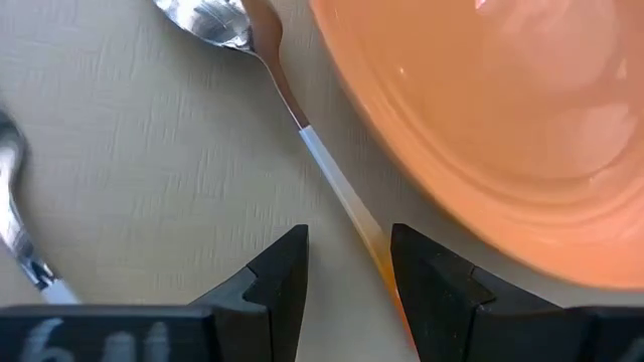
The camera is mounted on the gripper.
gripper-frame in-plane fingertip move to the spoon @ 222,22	0.041 m to the left and 0.068 m up
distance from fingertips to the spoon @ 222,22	0.081 m
